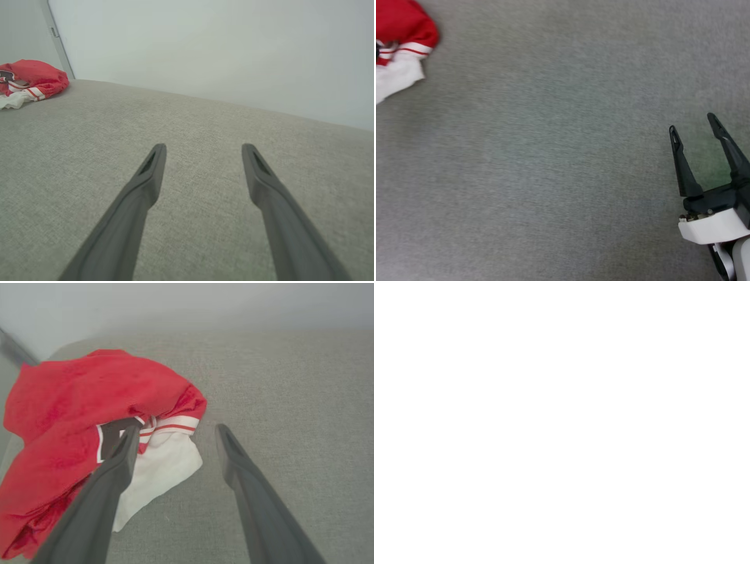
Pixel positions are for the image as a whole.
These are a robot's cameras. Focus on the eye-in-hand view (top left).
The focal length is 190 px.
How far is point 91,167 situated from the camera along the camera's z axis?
0.198 metres

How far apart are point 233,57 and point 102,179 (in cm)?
42.4

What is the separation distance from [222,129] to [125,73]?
573 mm

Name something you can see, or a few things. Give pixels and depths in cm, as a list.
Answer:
- pale wall [225,51]: 47.1 cm

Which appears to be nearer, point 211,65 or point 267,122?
point 267,122

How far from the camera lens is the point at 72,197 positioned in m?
0.170

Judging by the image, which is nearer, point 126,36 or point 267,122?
point 267,122

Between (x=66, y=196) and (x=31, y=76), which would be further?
(x=31, y=76)

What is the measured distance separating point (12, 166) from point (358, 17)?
0.576m

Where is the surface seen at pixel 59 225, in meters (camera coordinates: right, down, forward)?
(-0.096, 0.065, 0.149)

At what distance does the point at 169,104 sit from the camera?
0.339 meters

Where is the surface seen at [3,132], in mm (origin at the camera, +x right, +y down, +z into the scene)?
(-257, -11, 274)

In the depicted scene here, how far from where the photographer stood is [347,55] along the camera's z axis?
347 millimetres

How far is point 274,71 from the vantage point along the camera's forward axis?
0.432 metres

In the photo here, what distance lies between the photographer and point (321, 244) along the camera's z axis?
0.053 metres

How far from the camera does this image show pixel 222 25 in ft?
1.464

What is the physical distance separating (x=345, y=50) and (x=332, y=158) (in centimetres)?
30.0

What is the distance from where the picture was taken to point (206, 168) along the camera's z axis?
18.7cm
